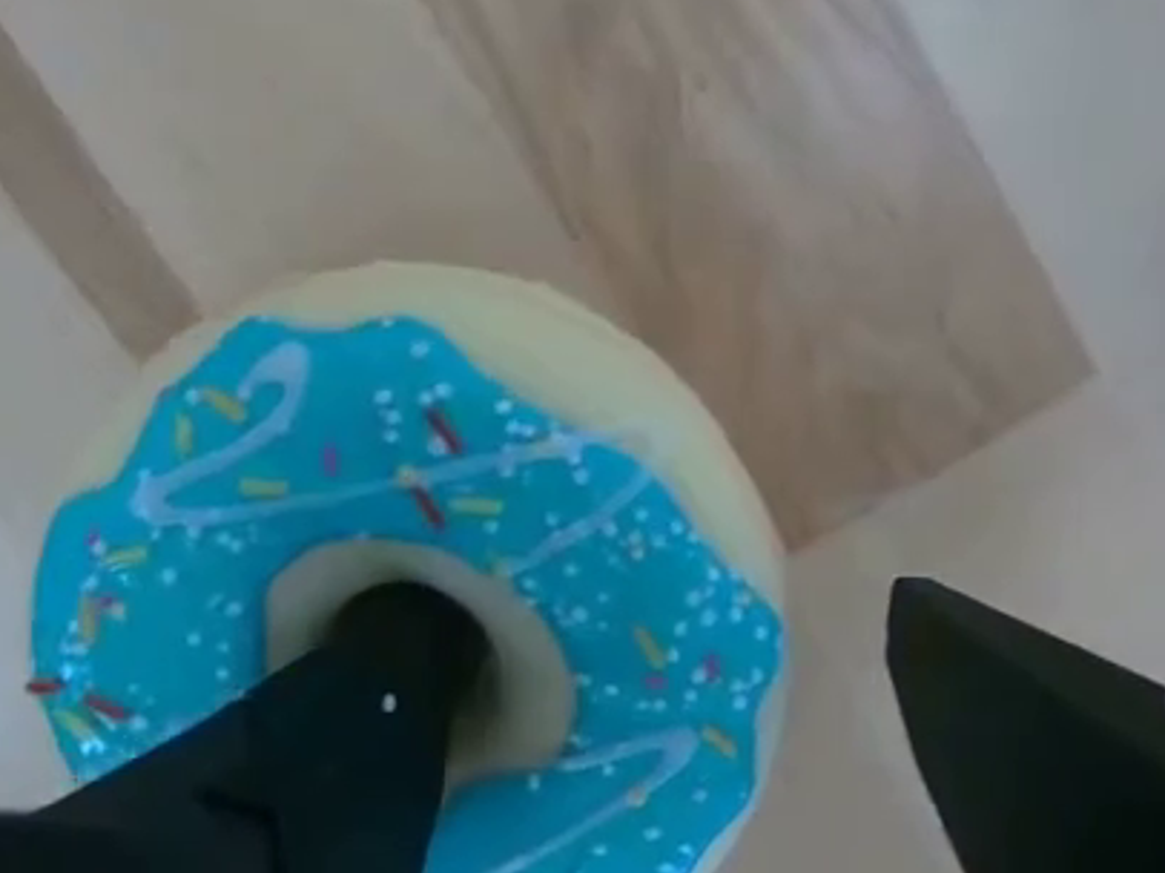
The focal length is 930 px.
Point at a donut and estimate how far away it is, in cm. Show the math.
Pixel: (420, 429)
Opposite edges: (110, 424), (765, 780)
Size in the image = sqrt((765 - 110)**2 + (780 - 424)**2) = 745 px
True size ~ 7.5 cm
Distance from the camera = focal length * true size / size in the image = 930 * 7.5 / 745 = 9.4 cm
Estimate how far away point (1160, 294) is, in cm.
11.2
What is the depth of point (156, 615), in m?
0.091
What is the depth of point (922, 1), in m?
0.107
